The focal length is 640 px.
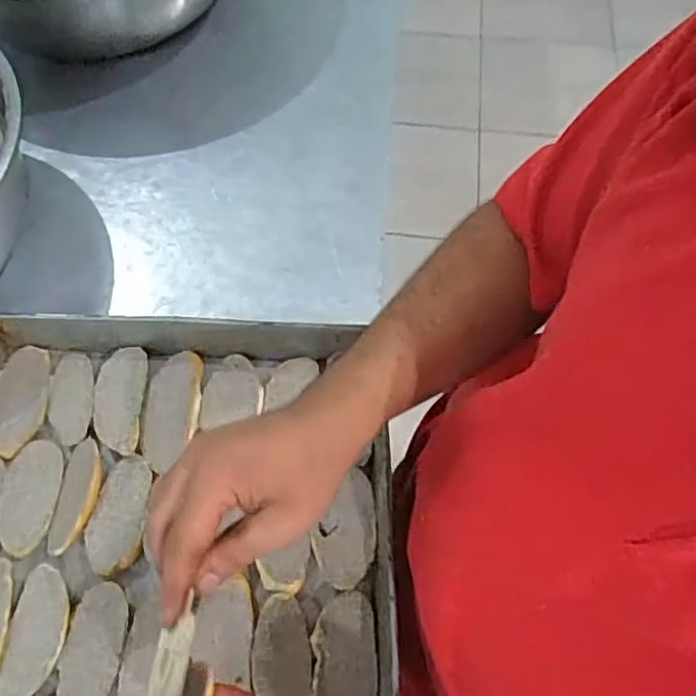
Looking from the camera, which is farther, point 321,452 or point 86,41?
point 86,41

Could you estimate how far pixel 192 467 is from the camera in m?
0.34

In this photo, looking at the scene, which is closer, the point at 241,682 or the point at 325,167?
the point at 241,682

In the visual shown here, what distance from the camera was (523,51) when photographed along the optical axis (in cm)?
190.8

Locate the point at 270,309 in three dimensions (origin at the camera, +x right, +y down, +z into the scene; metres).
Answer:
(-0.080, -0.038, 0.615)

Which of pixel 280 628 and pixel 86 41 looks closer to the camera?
pixel 280 628

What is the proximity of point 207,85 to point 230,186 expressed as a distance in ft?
0.81

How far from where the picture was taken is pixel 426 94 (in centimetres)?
180.0

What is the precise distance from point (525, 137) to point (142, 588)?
64.60 inches

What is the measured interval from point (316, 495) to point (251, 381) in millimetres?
229

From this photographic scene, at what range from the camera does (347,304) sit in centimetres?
63.3

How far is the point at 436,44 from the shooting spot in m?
1.84

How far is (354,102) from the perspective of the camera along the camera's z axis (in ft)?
2.48

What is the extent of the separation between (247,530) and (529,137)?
1688 millimetres

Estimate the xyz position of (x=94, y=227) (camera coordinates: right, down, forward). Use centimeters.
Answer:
(-28.7, -13.5, 67.6)

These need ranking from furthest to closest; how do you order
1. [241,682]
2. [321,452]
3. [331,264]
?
[331,264]
[241,682]
[321,452]

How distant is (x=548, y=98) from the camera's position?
185.3 centimetres

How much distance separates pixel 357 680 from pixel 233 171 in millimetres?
507

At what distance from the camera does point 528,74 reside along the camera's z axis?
1.88 meters

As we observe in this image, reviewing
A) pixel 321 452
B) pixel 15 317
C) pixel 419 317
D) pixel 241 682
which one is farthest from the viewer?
pixel 15 317

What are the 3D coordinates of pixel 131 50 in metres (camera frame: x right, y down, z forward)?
(-0.275, -0.372, 0.759)

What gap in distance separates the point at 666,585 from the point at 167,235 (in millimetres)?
547

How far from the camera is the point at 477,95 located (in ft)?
6.00
